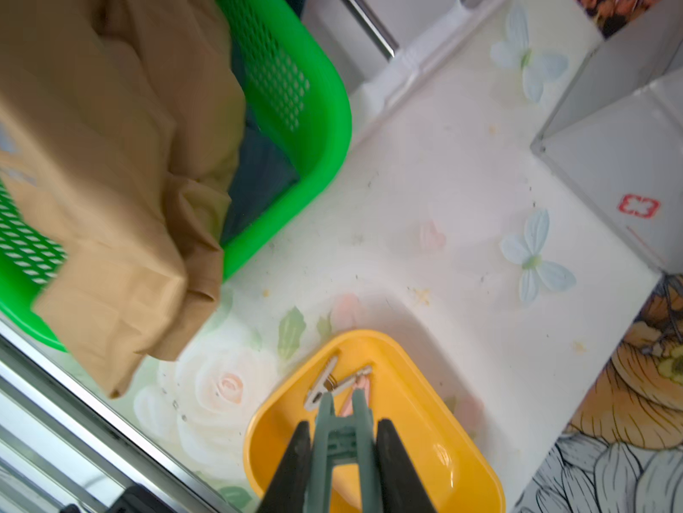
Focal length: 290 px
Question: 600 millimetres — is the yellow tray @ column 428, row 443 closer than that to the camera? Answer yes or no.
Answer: yes

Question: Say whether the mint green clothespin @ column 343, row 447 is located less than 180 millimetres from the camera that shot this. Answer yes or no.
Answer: yes

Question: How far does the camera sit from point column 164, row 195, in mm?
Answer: ~176 millimetres

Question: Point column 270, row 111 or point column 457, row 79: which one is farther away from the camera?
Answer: point column 457, row 79

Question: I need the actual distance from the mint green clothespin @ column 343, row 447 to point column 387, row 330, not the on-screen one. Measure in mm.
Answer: ~245 millimetres

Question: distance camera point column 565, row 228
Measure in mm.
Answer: ~378 millimetres

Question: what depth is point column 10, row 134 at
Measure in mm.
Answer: ~117 millimetres

